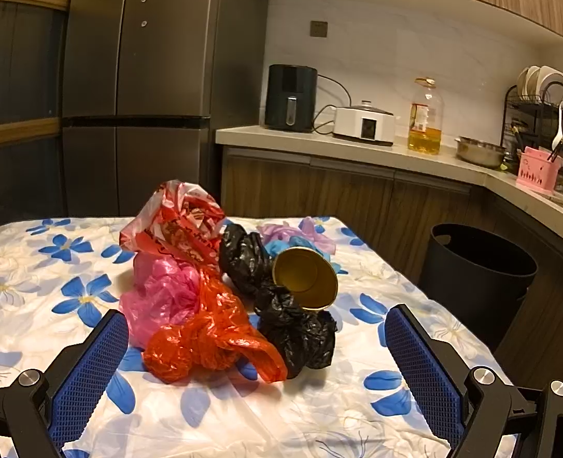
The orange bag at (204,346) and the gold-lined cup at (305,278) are 14 centimetres apart.
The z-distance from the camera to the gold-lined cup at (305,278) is 35 centimetres.
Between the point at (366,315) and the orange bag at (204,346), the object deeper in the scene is the point at (366,315).
